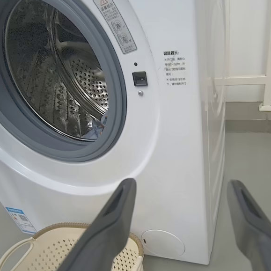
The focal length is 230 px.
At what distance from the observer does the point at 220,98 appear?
0.550m

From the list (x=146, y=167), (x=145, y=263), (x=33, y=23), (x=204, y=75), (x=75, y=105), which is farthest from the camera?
(x=75, y=105)

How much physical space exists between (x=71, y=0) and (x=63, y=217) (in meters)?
0.473

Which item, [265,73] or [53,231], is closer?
[53,231]

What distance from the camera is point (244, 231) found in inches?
2.93

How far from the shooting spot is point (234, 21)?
0.972m

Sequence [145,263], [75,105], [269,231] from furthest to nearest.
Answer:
[75,105] > [145,263] > [269,231]

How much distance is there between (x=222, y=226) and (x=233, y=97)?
0.739 meters

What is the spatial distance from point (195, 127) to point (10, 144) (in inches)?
16.76

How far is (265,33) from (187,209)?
2.991 ft

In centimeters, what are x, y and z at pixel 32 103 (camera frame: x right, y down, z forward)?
(-24.6, -7.6, 60.8)

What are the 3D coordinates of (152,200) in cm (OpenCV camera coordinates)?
(3.5, 12.7, 44.6)

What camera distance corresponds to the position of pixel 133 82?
14.64 inches

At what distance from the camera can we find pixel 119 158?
459 millimetres

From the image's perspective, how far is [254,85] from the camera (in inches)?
41.38

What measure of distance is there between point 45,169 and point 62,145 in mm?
77

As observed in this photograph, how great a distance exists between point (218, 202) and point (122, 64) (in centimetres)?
46.3

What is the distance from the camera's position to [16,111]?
542mm

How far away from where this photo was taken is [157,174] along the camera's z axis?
1.358 ft

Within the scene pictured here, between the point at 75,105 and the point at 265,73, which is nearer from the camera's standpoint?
the point at 75,105

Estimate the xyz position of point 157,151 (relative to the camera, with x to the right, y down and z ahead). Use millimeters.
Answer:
(38, 27, 391)

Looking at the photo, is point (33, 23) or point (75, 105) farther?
point (75, 105)

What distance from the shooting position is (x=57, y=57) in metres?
0.746
